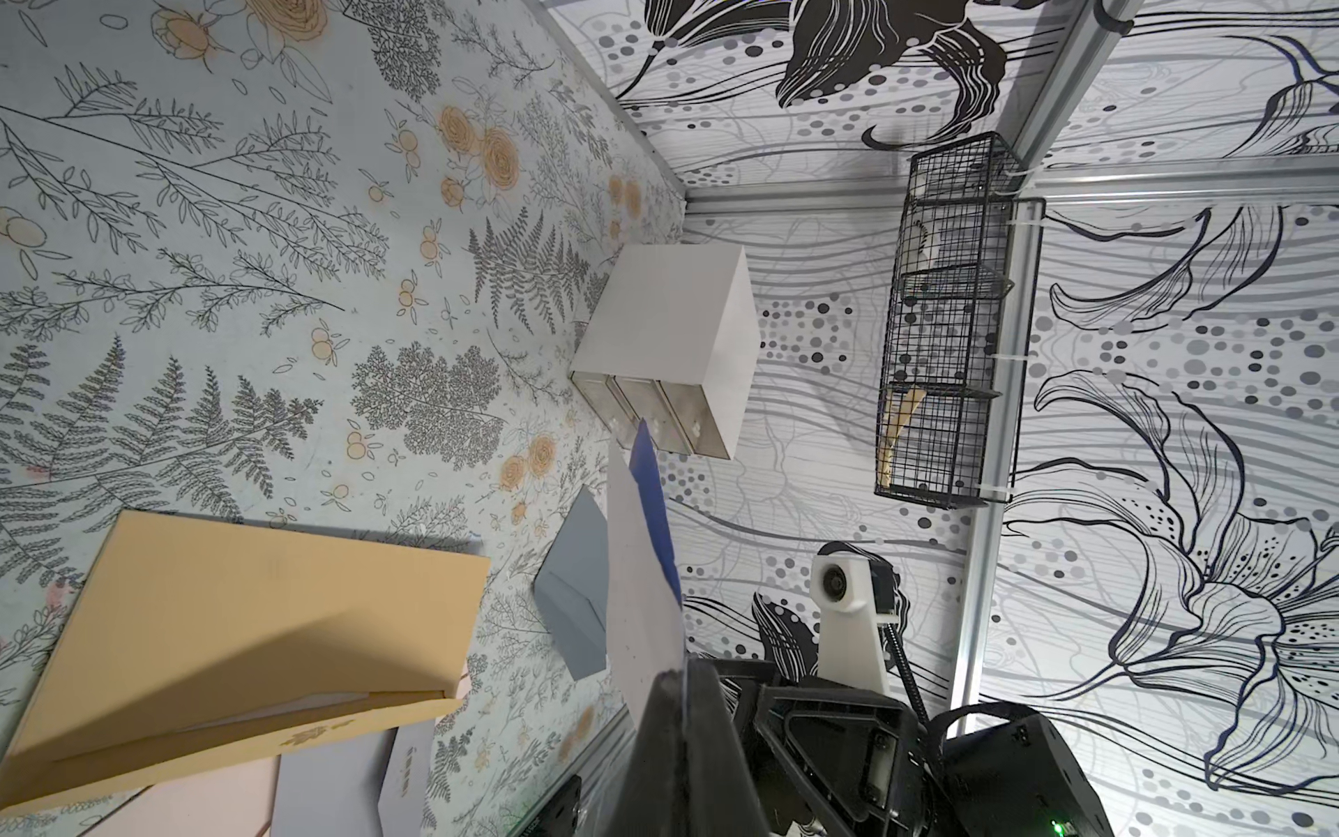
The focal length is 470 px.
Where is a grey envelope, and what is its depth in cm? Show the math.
Position in the image: (574, 573)
Opposite edges: (571, 509), (571, 673)
Size in pixels = 673 - 509 = 164 px
Actual size ~ 18.6 cm
Distance = focal length * actual size / size in pixels = 470 * 18.6 / 164 = 53.3 cm
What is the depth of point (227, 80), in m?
0.216
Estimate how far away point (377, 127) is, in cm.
27.8
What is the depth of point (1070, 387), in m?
0.577
